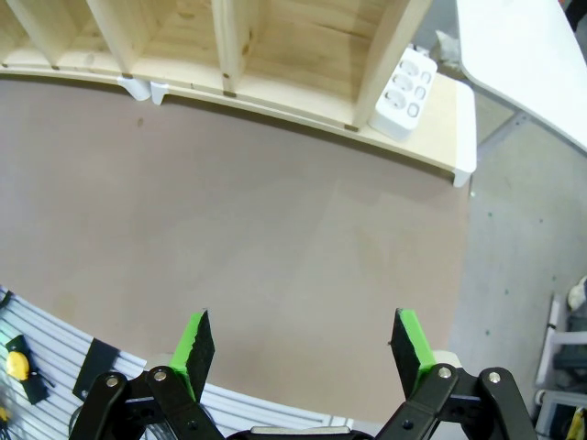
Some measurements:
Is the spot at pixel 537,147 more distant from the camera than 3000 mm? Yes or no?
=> no
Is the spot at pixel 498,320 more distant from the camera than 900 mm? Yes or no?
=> yes
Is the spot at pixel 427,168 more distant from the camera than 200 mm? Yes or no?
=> yes
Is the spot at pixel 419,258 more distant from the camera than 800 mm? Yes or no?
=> no
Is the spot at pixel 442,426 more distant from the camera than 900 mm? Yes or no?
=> yes
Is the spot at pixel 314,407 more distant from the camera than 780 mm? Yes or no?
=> no
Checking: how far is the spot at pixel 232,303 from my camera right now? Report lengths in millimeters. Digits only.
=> 459
